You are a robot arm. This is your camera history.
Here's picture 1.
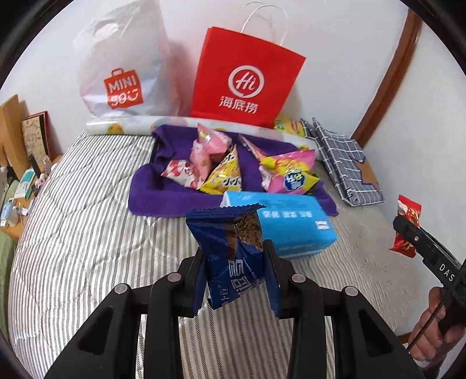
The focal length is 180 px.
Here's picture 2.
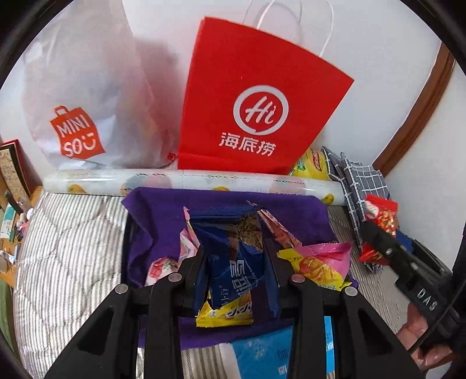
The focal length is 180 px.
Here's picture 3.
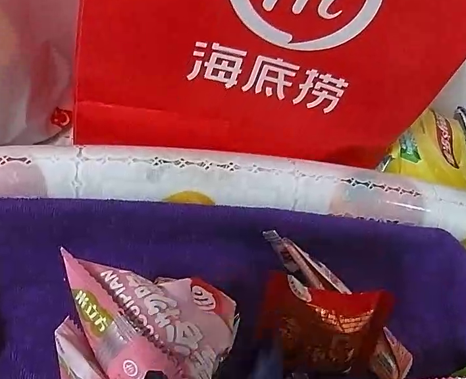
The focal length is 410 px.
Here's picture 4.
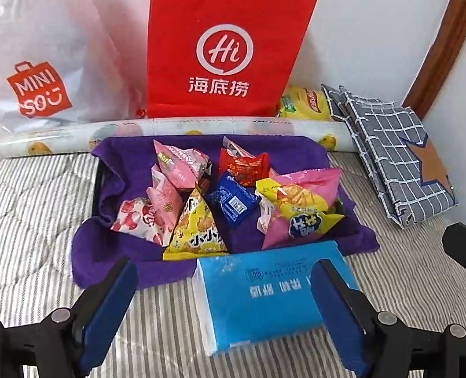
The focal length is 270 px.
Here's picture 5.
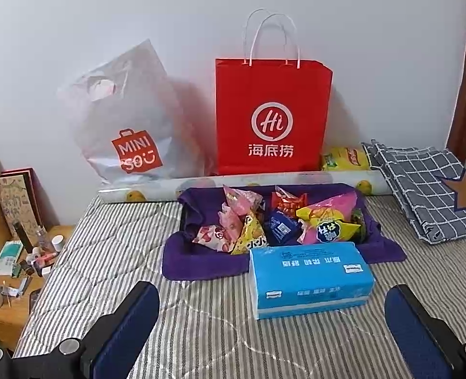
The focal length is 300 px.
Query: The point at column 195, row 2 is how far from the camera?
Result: roughly 55.8 cm
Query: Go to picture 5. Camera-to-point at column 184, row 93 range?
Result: roughly 66.9 cm
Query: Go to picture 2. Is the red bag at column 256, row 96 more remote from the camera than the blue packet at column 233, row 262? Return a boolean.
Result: true
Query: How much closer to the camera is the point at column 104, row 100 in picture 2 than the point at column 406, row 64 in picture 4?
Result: 40.0 cm
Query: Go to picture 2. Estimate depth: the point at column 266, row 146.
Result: roughly 29.5 cm
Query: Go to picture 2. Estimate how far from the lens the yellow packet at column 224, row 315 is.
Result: roughly 16.2 cm
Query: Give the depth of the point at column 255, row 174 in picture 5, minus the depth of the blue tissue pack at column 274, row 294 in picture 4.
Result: 39.9 cm
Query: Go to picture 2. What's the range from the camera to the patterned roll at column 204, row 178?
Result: roughly 26.8 cm
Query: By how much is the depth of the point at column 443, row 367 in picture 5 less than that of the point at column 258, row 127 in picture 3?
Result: 20.7 cm
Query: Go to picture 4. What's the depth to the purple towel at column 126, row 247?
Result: roughly 28.4 cm
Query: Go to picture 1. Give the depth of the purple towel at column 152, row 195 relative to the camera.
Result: roughly 21.4 cm
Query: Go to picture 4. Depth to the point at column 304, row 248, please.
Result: roughly 26.8 cm
